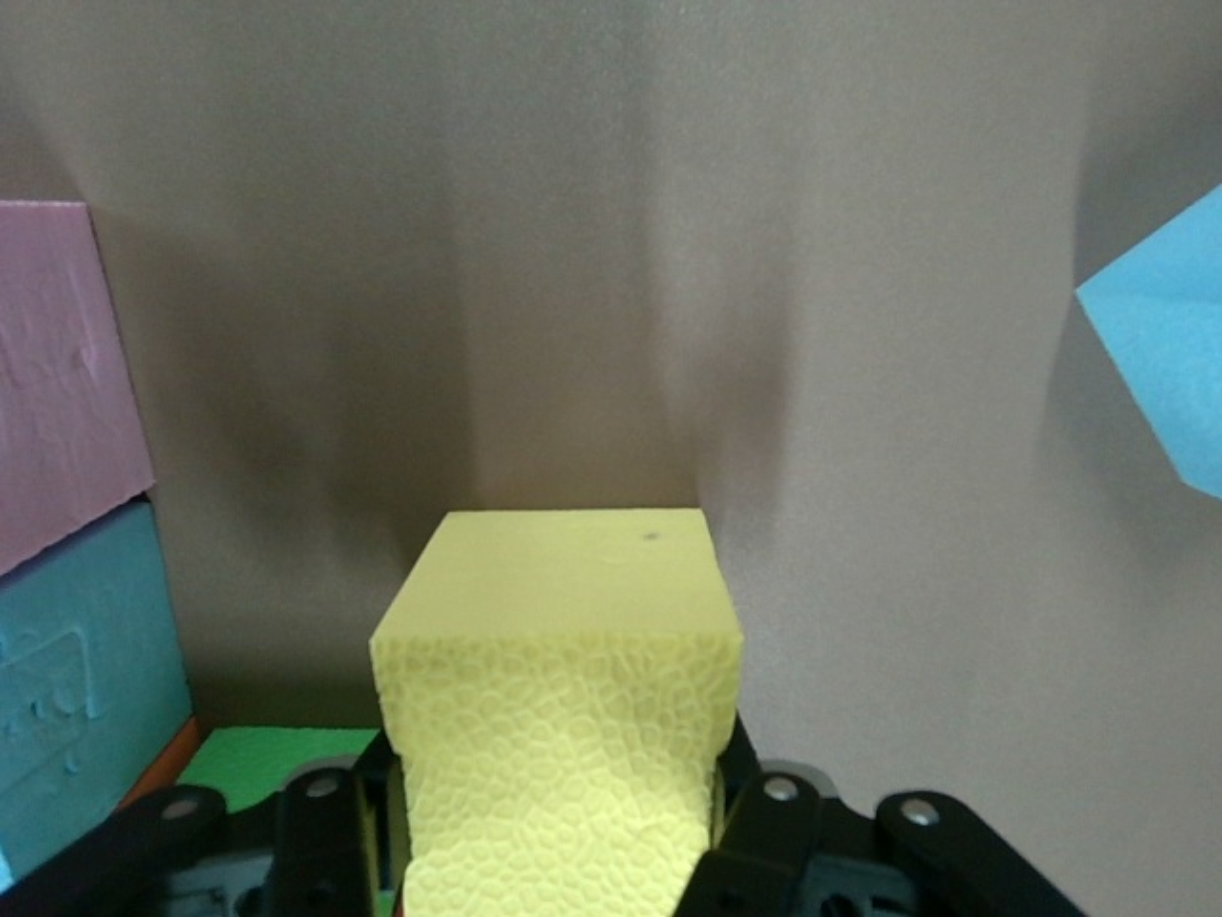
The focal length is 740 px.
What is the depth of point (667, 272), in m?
0.160
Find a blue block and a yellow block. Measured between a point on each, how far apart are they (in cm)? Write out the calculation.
Blue block: pixel (96, 698), depth ≈ 15.5 cm
Yellow block: pixel (558, 650), depth ≈ 11.9 cm
Offset across the image ≈ 10.2 cm
Depth offset = 15.5 - 11.9 = 3.6 cm
Total distance = √(offset across the image² + depth offset²) = √(10.2² + 3.6²) = 10.8 cm
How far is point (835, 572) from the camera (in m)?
0.183
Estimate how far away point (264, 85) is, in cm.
14.7
